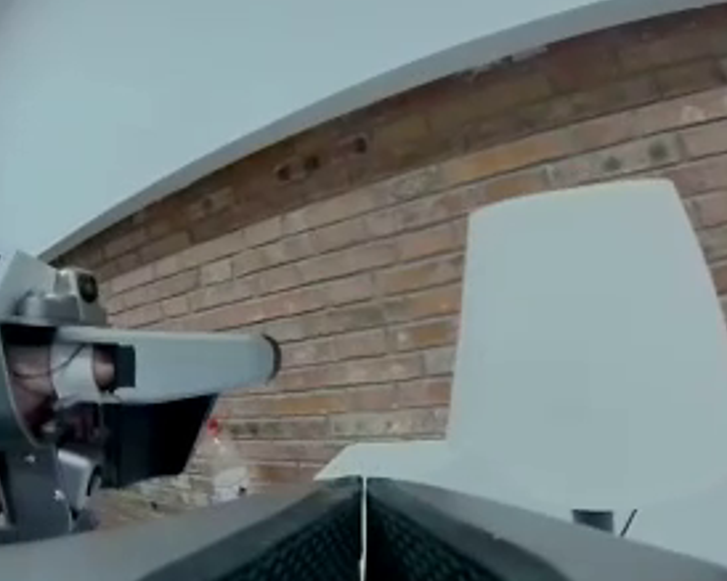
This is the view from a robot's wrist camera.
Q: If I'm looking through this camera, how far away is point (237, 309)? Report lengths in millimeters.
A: 966 mm
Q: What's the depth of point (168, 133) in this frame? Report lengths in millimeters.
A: 837 mm
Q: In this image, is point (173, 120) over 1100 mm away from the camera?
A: No
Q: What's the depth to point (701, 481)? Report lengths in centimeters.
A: 16 cm
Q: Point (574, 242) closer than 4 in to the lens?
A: No
